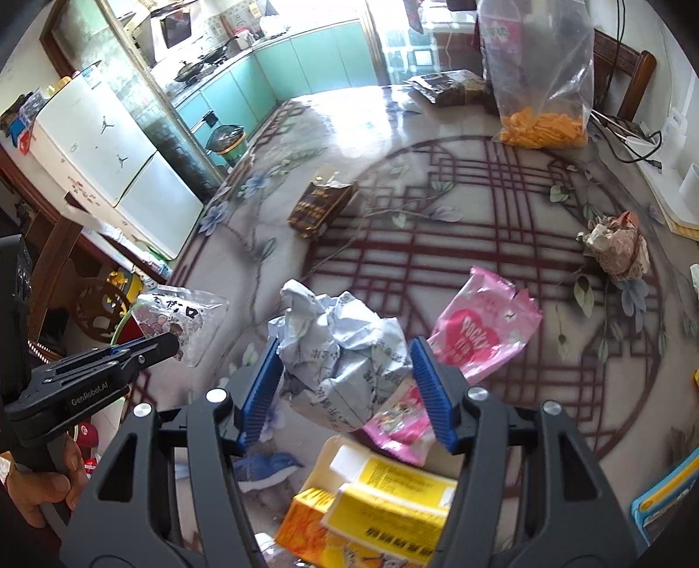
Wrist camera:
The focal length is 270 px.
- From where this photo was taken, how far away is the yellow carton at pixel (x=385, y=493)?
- 14.3 centimetres.
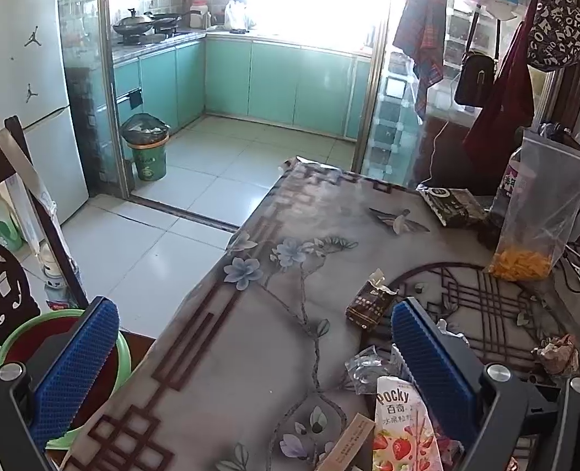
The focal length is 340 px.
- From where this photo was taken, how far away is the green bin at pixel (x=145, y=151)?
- 185.7 centimetres.
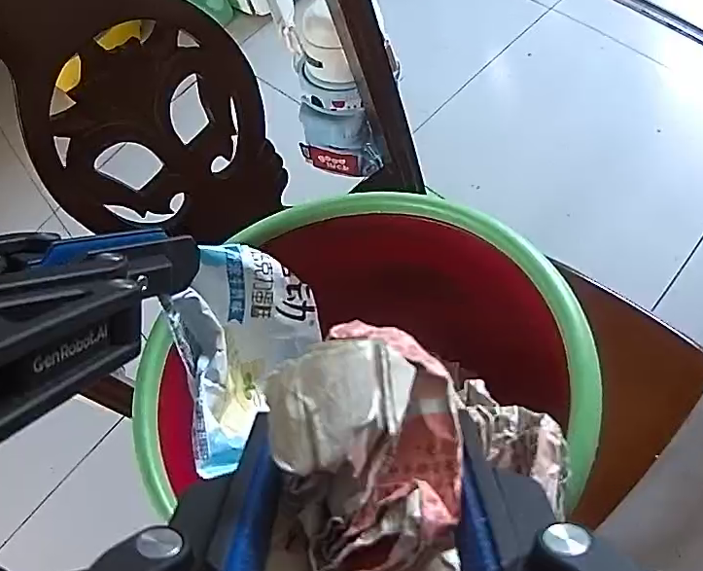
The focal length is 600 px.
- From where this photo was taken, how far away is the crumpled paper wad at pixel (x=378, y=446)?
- 9.7 centimetres.
